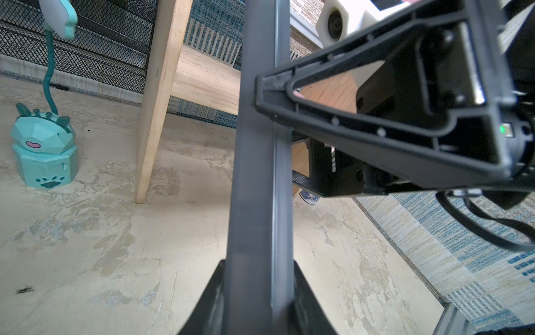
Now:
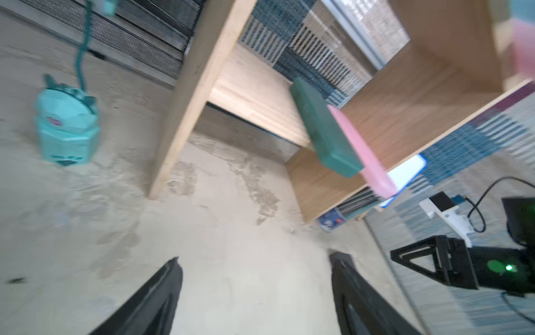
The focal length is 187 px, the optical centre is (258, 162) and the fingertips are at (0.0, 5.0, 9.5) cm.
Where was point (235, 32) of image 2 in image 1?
[180, 32]
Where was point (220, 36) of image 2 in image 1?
[169, 37]
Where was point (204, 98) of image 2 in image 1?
[167, 93]
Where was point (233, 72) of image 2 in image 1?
[191, 71]
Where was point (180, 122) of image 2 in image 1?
[151, 120]
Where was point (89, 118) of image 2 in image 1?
[66, 137]
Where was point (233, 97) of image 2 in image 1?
[193, 89]
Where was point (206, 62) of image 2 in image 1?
[163, 63]
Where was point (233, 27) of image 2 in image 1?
[178, 28]
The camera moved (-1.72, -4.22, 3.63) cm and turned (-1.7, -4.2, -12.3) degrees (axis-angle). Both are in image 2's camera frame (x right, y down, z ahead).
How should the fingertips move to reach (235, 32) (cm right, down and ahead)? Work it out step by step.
In image 1: (180, 32)
Lens distortion: small, but non-square pixels can throw off triangulation
Depth ≈ 15.4 cm
Right of the camera ≈ -1.9 cm
Down from the camera ≈ -10.0 cm
Offset = (right, down, depth) − fingertips = (-1.9, -10.0, 15.4) − (0.0, 5.0, 9.5) = (-1.9, -15.0, 5.9) cm
Between the fingers? no
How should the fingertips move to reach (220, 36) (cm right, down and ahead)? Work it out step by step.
In image 1: (169, 37)
Lens distortion: small
Corrected for the turn = (169, 37) rotated by (1.7, 4.2, 12.3) degrees = (212, 18)
Parallax in y = 18 − 36 = -18 px
Pixels from centre = 18 − 162 = -144 px
Depth = (focal length × move down − pixels from centre × move ahead) / parallax = (187 × (-4.22) − (-144) × 3.63) / (-18) = (-789.14 − (-522.72)) / (-18) = -266.42 / (-18) = 14.8 cm
Right of the camera ≈ -3.0 cm
Down from the camera ≈ -9.3 cm
Offset = (right, down, depth) − fingertips = (-3.0, -9.3, 14.8) − (0.0, 5.0, 9.5) = (-3.0, -14.3, 5.3) cm
Between the fingers? no
